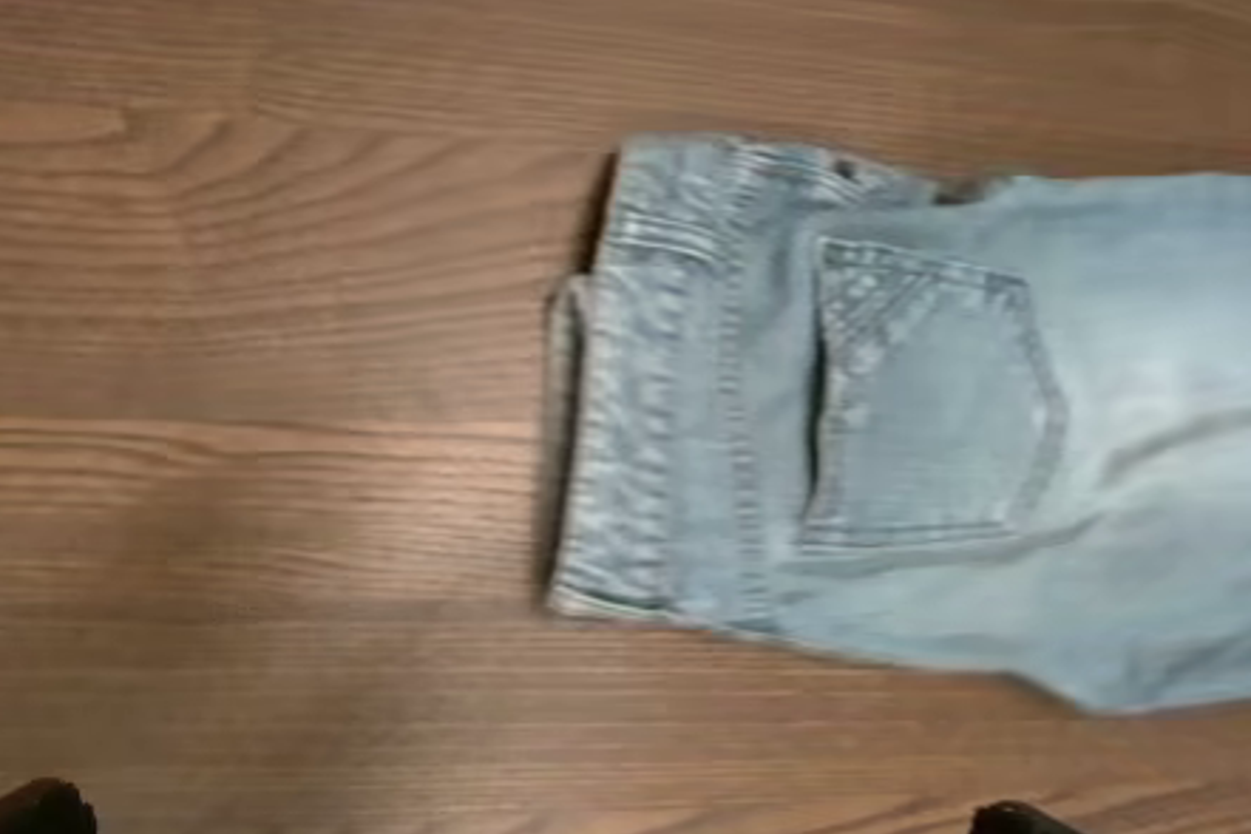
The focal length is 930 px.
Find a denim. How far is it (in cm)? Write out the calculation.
Position in the image: (1005, 424)
Endpoints: (982, 670), (1019, 181)
Span in pixels = √((1019 - 982)² + (670 - 181)²) = 490 px
True span ≈ 22.2 cm
Distance = focal length · true span / span in pixels = 930 · 22.2 / 490 = 42.1 cm
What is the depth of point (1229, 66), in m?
0.46
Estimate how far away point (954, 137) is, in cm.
43.0
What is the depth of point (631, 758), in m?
0.40
